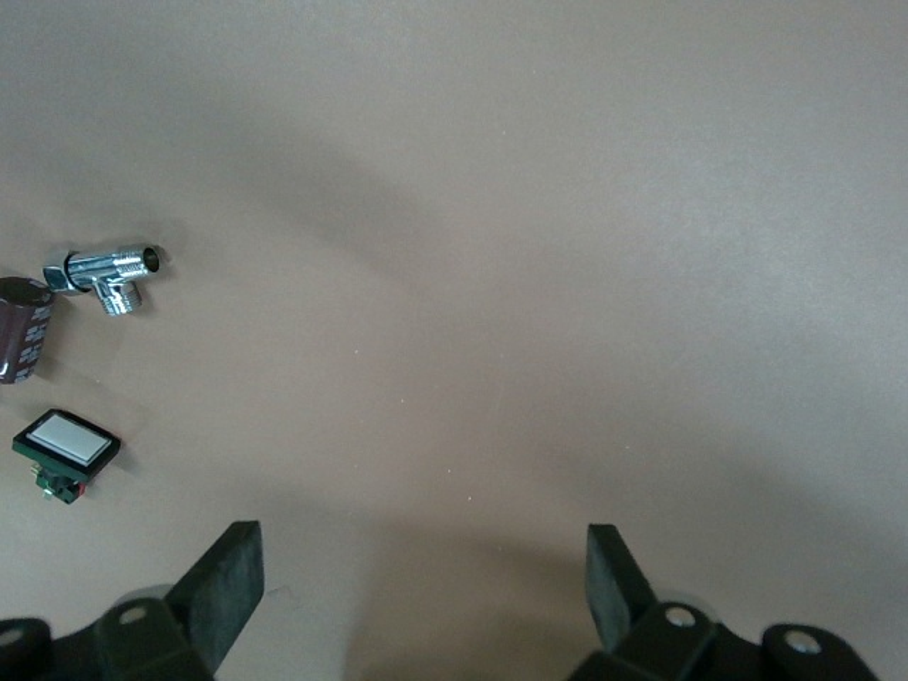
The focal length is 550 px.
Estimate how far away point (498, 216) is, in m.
0.300
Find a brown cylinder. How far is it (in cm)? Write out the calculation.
Position in the image: (21, 331)
Edge pixels: (27, 278), (27, 378)
Size in pixels = 378 - 278 = 100 px
Real size ~ 6.4 cm
Depth = focal length * real size / size in pixels = 550 * 6.4 / 100 = 35.2 cm
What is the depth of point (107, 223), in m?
0.315
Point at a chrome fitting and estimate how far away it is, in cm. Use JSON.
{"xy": [107, 271], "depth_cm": 30.6}
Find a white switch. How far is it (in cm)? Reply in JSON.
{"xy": [64, 443], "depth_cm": 34.9}
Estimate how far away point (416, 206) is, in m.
0.301
